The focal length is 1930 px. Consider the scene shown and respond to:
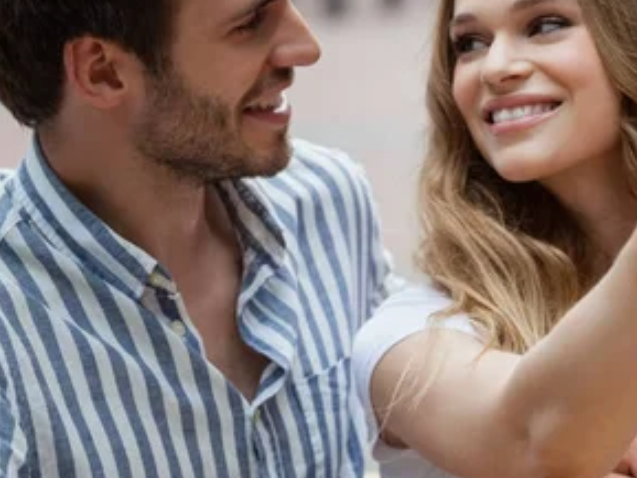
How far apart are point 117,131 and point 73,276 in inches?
8.3

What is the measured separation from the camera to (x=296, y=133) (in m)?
10.9

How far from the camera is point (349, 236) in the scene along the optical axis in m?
2.72

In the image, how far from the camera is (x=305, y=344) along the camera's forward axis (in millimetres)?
2465

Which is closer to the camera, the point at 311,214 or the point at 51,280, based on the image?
the point at 51,280

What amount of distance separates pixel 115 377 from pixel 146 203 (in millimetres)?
248

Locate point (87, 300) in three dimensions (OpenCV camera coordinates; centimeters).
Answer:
(-27, 7, 225)

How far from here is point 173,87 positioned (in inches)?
92.3

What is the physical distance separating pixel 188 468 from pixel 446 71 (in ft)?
2.06

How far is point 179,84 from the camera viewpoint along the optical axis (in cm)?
234

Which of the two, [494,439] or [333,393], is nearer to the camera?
[494,439]

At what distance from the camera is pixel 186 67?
234 centimetres

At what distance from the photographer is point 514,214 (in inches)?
97.5

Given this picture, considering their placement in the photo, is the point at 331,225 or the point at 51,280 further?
the point at 331,225

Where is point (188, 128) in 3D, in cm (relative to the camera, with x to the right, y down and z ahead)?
(-16, -13, 234)

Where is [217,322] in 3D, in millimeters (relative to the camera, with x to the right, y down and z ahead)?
(-125, 104, 2400)

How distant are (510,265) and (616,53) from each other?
0.95ft

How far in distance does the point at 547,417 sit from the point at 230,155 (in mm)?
606

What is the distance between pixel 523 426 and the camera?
197 cm

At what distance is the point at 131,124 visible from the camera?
236 centimetres

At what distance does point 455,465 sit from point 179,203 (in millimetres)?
517
